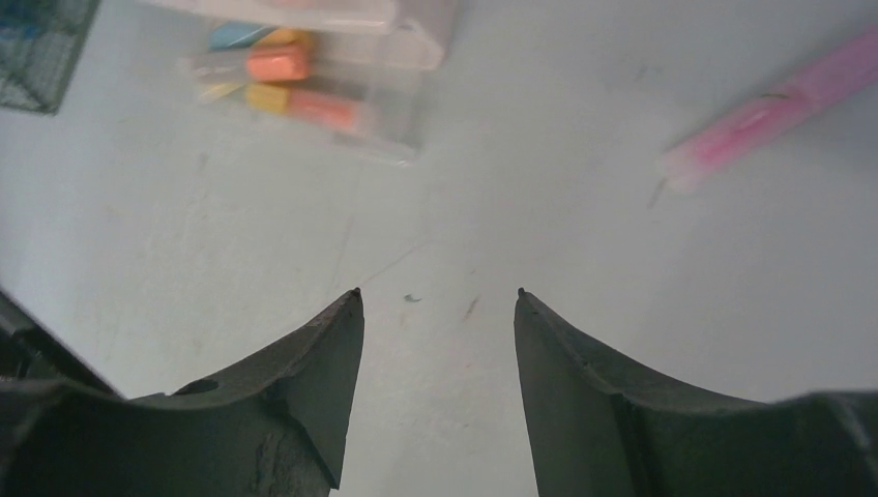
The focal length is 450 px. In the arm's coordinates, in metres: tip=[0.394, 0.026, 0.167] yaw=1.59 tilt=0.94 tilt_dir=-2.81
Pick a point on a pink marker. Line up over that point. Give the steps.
Pink marker: at (843, 72)
Spot straight below the gripper: (529, 270)
Gap right in the image ≈ 0.159 m
Gap up in the image ≈ 0.104 m
Image right, in the arm's axes = (cos(yaw), sin(yaw)) = (cos(1.59), sin(1.59)) = (-0.019, 1.000)
Image up, in the arm's axes = (-sin(yaw), cos(yaw)) = (-1.000, -0.019)
Move = gap right × image right + gap up × image up = 0.159 × (-0.019, 1.000) + 0.104 × (-1.000, -0.019) = (-0.107, 0.157) m
New position = tip + move = (0.394, 0.026) + (-0.107, 0.157) = (0.287, 0.183) m
Distance to move = √((-0.107)² + 0.157²) = 0.190 m
Lined up before moving (within 0.02 m)? 0.190 ≥ 0.02, so no
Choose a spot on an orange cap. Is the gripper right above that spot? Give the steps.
Orange cap: at (275, 62)
Spot straight below the gripper: (529, 270)
Gap right in the image ≈ -0.176 m
Gap up in the image ≈ 0.147 m
Image right, in the arm's axes = (cos(yaw), sin(yaw)) = (cos(1.59), sin(1.59)) = (-0.019, 1.000)
Image up, in the arm's axes = (-sin(yaw), cos(yaw)) = (-1.000, -0.019)
Move = gap right × image right + gap up × image up = -0.176 × (-0.019, 1.000) + 0.147 × (-1.000, -0.019) = (-0.144, -0.179) m
New position = tip + move = (0.394, 0.026) + (-0.144, -0.179) = (0.250, -0.153) m
Distance to move = √((-0.144)² + (-0.179)²) = 0.230 m
Lined up (within 0.02 m)? 0.230 ≥ 0.02, so no
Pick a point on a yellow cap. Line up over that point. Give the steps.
Yellow cap: at (266, 95)
Spot straight below the gripper: (529, 270)
Gap right in the image ≈ -0.197 m
Gap up in the image ≈ 0.130 m
Image right, in the arm's axes = (cos(yaw), sin(yaw)) = (cos(1.59), sin(1.59)) = (-0.019, 1.000)
Image up, in the arm's axes = (-sin(yaw), cos(yaw)) = (-1.000, -0.019)
Move = gap right × image right + gap up × image up = -0.197 × (-0.019, 1.000) + 0.130 × (-1.000, -0.019) = (-0.126, -0.199) m
New position = tip + move = (0.394, 0.026) + (-0.126, -0.199) = (0.268, -0.173) m
Distance to move = √((-0.126)² + (-0.199)²) = 0.236 m
Lined up before moving (within 0.02 m)? 0.236 ≥ 0.02, so no
